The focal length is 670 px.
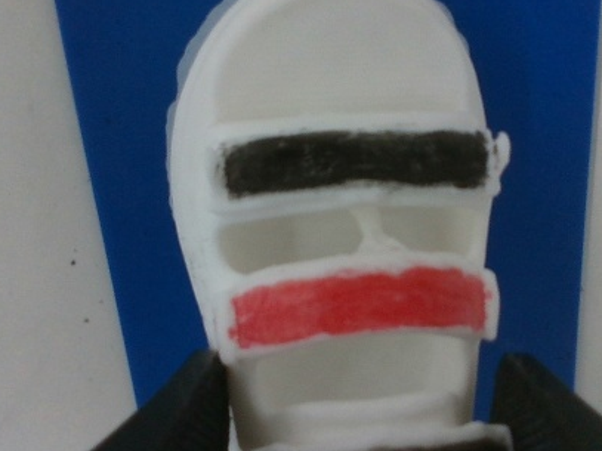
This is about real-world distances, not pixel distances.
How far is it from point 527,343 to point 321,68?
9.1 cm

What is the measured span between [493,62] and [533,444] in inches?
3.06

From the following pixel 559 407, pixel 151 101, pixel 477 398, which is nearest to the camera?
pixel 559 407

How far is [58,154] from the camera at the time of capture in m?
0.15

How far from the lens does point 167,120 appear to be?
14.1 centimetres

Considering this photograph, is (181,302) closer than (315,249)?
No

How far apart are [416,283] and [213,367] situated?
1.37 inches

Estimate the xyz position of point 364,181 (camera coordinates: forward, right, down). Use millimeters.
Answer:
(100, 10, -7)

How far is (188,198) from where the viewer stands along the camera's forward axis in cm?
11.2

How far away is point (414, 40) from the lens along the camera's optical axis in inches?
4.38

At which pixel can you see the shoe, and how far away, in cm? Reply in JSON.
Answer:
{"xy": [339, 107], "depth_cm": 10.7}

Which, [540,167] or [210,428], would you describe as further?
[540,167]

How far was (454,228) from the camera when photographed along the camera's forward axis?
0.351 feet

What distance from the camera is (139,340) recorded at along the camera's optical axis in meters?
0.16

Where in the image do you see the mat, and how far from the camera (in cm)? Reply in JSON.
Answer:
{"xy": [117, 135], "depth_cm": 14.5}

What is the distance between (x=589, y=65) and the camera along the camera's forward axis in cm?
13.8

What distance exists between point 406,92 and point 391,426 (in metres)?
0.05

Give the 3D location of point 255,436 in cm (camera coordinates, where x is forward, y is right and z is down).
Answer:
(10.4, -0.7, 3.3)

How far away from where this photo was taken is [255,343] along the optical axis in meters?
0.10
